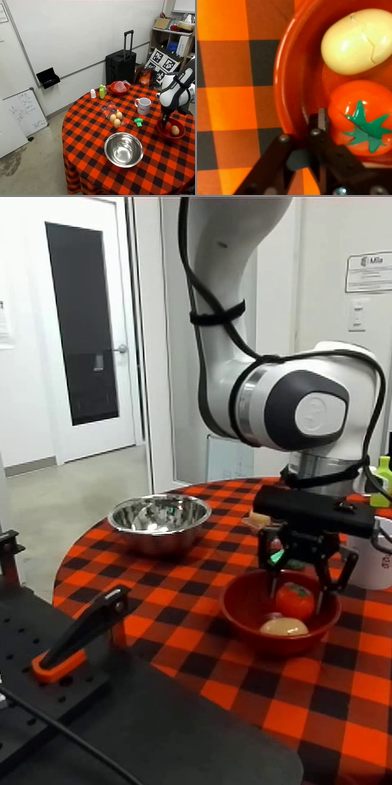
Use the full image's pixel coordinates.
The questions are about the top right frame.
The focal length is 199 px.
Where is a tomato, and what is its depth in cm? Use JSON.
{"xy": [367, 94], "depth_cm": 14.3}
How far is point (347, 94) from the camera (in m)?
0.145
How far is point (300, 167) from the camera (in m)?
0.116
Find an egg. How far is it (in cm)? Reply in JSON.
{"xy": [361, 41], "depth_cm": 14.0}
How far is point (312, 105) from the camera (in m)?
0.178
